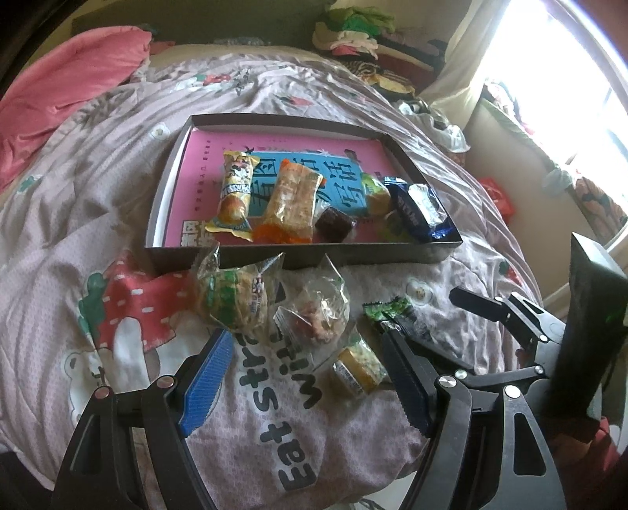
Query: Between point (188,204) and point (149,316), what's closest to the camera?
Result: Point (149,316).
Query: How far off is point (442,212) from whoever took this picture? A rough figure will do. Say it as you would aloud.
Result: Twenty-two centimetres.
Query: Need depth of point (504,227) from the camera. A rough figure will do. Say it as you would aloud.
Result: Thirty-three centimetres.
Query: Does the camera see point (161,294) at a greater distance than point (483,106)?
Result: No.
Query: How far into the scene is point (260,343), counting from the camera? A rough figure will do. Say it as you would aloud.
Result: Sixteen centimetres.
